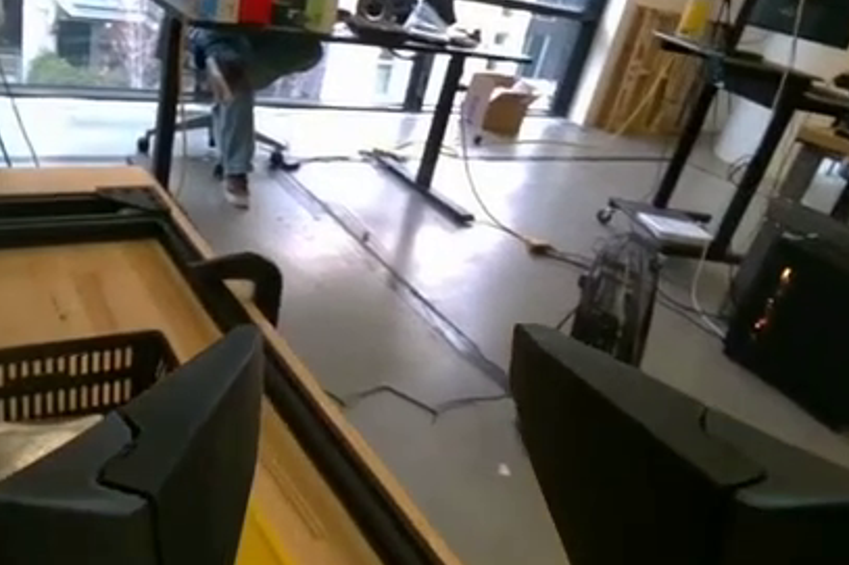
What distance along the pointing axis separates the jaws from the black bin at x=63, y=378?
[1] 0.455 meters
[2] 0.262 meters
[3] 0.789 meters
2

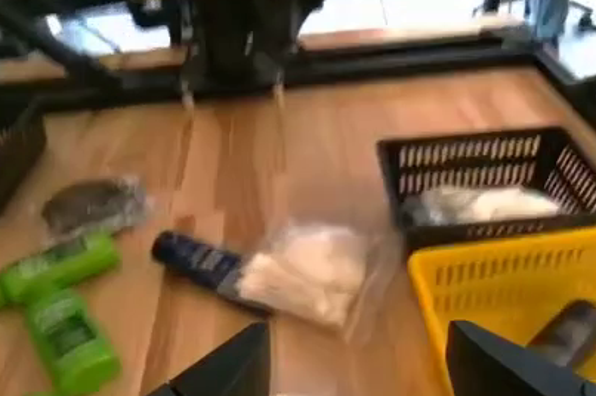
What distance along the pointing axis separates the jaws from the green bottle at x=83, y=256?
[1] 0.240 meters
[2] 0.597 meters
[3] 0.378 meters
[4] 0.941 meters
1

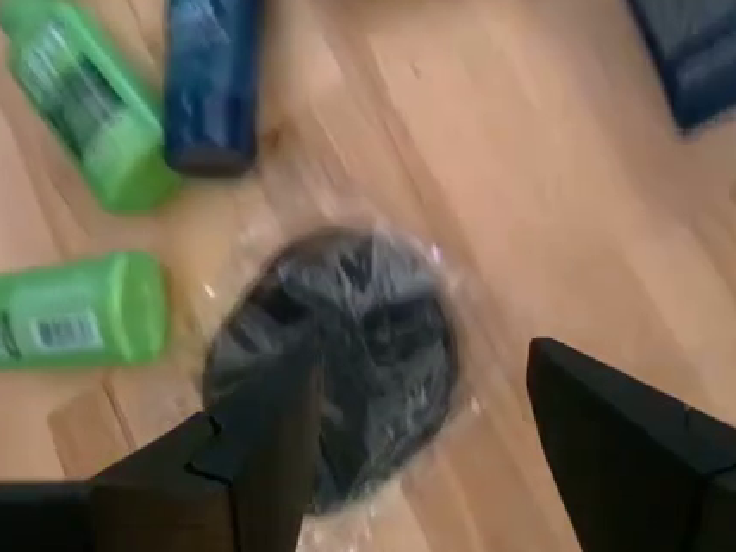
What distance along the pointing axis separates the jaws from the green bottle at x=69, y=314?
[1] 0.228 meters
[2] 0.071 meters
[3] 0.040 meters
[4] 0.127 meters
2

